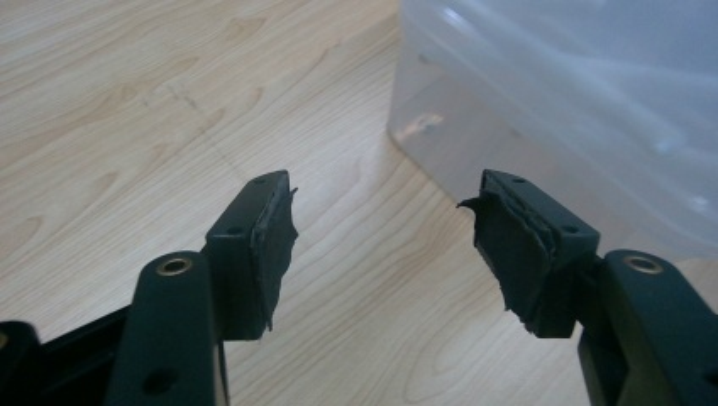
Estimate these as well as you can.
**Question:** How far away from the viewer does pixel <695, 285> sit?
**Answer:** ~23.1 centimeters

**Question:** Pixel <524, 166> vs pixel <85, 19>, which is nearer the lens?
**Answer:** Pixel <524, 166>

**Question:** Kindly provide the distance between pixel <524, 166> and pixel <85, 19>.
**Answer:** ~35.9 centimeters

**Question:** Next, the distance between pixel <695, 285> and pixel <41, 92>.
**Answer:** ~46.9 centimeters

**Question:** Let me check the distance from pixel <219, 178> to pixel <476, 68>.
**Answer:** ~17.5 centimeters

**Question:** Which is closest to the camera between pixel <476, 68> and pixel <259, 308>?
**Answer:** Pixel <259, 308>

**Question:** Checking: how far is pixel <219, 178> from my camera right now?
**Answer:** ~24.7 centimeters

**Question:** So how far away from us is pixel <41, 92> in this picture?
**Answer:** ~27.0 centimeters

